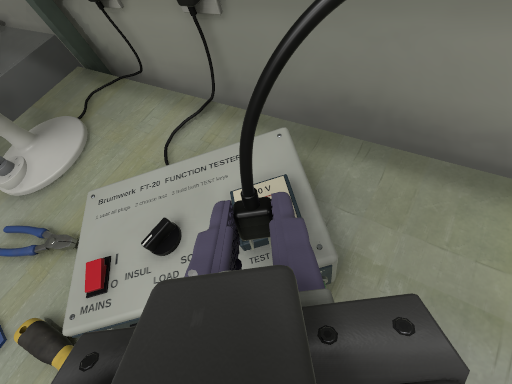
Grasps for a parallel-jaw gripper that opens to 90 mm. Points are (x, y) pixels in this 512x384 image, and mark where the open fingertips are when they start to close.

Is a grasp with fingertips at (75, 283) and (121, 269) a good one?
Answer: Yes

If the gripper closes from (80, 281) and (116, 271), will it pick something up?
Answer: Yes

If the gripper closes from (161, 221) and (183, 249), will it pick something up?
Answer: Yes

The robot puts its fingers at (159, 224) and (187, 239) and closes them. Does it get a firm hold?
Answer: Yes

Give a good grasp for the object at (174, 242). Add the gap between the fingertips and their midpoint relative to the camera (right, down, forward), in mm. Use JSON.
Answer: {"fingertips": [[138, 268], [190, 212]], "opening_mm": 73, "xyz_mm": [-92, 48, 259]}

